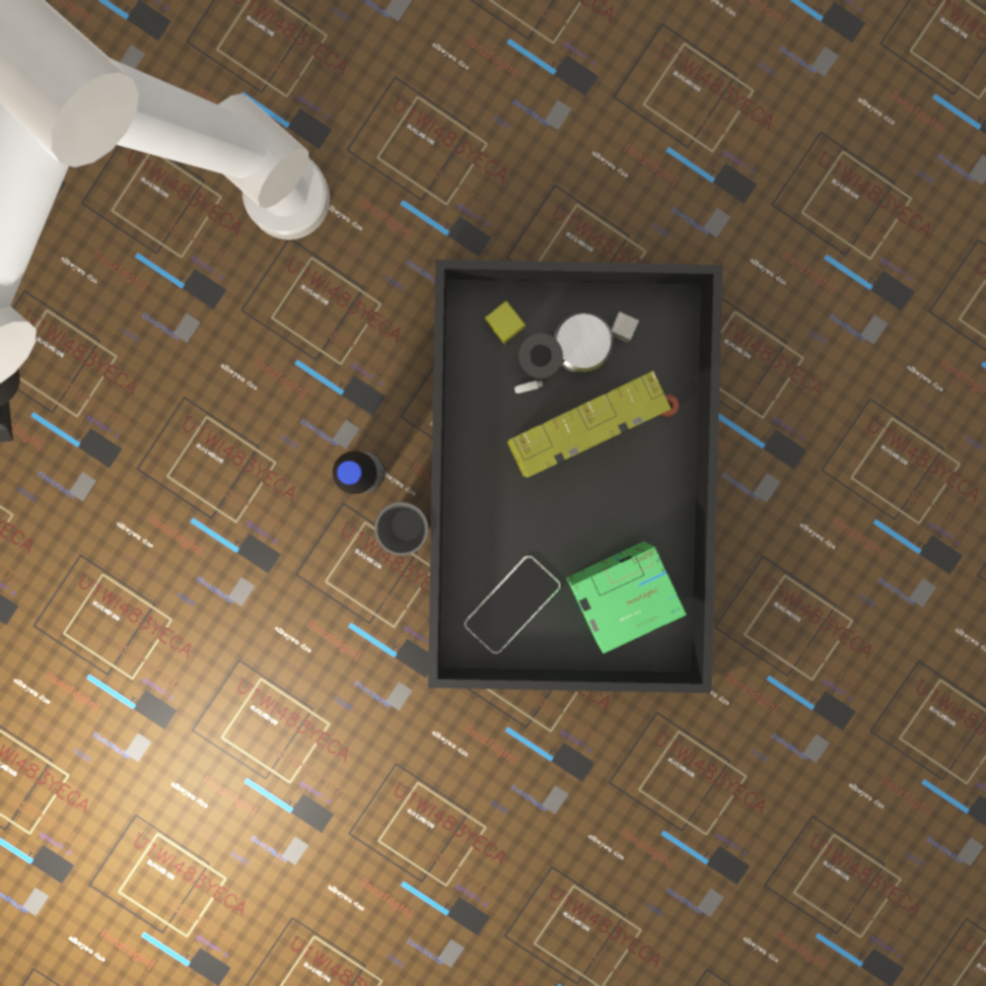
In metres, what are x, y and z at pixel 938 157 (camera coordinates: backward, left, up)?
(-1.296, -0.655, 0.494)

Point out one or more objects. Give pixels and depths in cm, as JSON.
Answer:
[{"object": "box", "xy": [589, 424], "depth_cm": 113.9}]

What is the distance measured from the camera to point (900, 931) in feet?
4.36

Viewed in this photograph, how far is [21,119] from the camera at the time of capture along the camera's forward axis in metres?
0.71

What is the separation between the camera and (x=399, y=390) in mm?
1305

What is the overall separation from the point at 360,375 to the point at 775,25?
795 millimetres

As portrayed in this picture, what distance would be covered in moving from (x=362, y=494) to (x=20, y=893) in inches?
31.21

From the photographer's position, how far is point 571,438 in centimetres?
113.9

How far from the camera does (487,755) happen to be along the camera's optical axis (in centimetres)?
132.1

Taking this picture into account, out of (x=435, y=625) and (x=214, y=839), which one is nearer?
(x=435, y=625)

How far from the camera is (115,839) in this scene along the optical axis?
1324mm

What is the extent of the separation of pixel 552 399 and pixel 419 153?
0.41 meters

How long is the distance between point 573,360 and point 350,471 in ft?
1.18

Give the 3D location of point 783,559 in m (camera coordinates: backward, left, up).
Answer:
(-1.313, -0.433, -0.099)

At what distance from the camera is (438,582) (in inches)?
48.74

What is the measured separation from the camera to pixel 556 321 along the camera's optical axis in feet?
4.26
